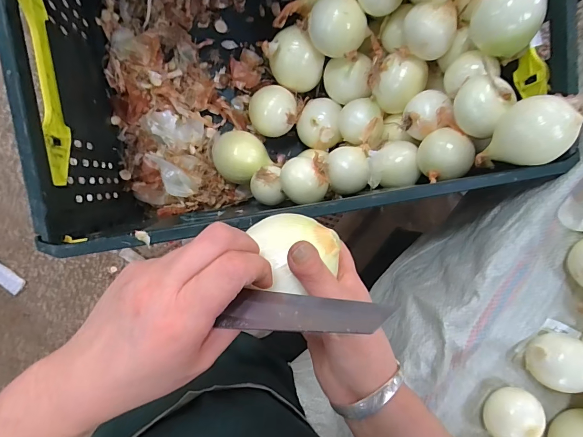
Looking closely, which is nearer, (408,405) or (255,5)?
(408,405)

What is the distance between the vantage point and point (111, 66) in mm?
581

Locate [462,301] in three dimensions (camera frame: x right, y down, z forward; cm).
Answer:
(19.9, 9.7, 40.0)

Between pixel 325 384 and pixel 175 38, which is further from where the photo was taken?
pixel 175 38

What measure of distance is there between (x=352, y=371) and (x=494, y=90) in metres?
0.379

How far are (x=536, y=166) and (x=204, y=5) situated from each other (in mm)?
564

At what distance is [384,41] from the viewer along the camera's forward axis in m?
0.549

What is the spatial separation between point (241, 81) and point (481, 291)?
1.669 ft

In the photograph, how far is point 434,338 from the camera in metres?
0.399

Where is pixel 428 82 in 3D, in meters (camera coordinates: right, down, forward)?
(0.216, -0.213, 0.562)

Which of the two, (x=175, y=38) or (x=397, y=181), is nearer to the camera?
(x=397, y=181)

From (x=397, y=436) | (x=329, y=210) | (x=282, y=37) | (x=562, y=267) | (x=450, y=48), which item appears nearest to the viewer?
(x=397, y=436)

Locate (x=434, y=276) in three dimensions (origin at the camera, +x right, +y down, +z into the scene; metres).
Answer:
(0.189, 0.077, 0.458)

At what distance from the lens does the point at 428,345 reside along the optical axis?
39.8 cm

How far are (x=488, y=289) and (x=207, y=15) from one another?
1.992ft

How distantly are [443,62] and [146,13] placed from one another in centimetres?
47.6

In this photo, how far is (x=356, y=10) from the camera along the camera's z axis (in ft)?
1.701

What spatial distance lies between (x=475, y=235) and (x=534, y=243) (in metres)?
0.065

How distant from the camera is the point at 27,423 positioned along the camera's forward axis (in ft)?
0.619

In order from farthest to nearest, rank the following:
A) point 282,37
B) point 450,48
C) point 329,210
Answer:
point 282,37 > point 450,48 > point 329,210

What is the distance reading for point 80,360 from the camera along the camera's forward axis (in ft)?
0.625

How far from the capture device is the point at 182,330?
17.5cm

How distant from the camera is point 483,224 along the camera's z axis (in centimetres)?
45.8
